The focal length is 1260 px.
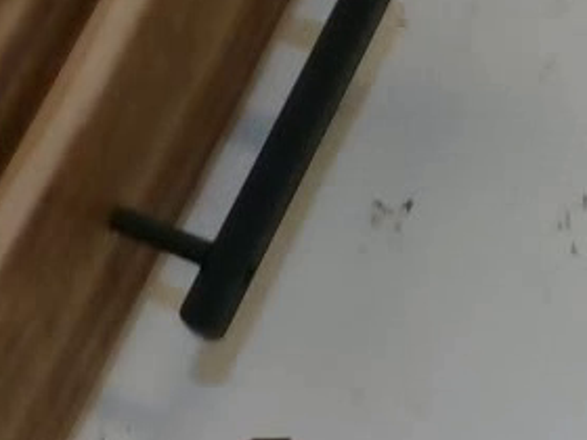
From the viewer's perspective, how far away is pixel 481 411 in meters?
0.477

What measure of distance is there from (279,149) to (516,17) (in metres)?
0.143

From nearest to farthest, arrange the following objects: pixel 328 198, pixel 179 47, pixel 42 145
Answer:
1. pixel 42 145
2. pixel 179 47
3. pixel 328 198

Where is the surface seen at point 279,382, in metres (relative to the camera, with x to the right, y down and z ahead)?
(-0.005, 0.064, 0.500)

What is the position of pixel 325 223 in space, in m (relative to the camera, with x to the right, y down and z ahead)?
(0.013, 0.001, 0.521)

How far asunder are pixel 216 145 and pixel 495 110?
0.117m

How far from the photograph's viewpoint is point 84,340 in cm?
48.1

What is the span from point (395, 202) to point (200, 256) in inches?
4.03

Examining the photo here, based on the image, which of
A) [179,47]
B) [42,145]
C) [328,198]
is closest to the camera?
[42,145]

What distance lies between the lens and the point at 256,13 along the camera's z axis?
51.9 centimetres

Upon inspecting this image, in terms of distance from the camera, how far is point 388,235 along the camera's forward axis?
0.513 meters

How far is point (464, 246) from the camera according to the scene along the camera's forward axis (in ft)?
1.653

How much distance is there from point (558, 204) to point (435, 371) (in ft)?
0.275

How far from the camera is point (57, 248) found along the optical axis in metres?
0.437

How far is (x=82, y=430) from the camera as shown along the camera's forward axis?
1.677ft

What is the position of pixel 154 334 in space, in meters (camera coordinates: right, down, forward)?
(-0.057, 0.047, 0.520)

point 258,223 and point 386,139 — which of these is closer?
point 258,223

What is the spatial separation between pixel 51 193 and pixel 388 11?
19.7 cm

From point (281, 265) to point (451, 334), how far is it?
0.077 meters

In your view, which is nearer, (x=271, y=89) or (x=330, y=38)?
(x=330, y=38)

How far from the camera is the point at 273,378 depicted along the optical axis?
0.501 metres

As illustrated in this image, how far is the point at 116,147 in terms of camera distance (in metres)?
0.451

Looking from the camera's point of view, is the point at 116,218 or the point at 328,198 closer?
the point at 116,218
